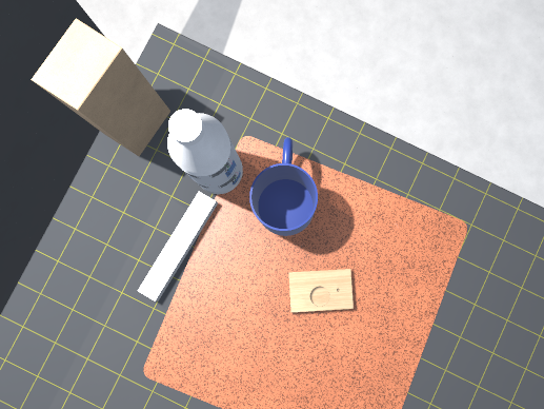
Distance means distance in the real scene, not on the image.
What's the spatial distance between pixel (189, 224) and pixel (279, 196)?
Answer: 11.4 centimeters
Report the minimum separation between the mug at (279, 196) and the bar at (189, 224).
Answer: 4.8 centimeters
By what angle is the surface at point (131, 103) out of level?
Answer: 90°
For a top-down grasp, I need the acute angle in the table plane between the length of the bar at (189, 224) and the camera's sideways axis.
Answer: 59°
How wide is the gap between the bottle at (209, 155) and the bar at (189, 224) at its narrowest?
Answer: 0.5 centimeters
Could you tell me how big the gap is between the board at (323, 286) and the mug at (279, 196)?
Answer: 4.5 centimeters
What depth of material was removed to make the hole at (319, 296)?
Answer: 0.5 centimeters
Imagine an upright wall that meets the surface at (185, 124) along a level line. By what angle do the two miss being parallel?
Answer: 90°
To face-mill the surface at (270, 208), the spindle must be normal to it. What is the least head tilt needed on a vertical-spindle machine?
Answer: 0°
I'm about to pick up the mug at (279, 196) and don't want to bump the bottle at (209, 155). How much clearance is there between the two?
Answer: 2.9 centimeters
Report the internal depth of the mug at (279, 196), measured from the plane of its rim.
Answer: 7.1 centimeters
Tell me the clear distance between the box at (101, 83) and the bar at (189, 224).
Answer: 9.1 centimeters
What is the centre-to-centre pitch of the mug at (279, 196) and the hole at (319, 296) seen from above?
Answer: 11.8 centimeters
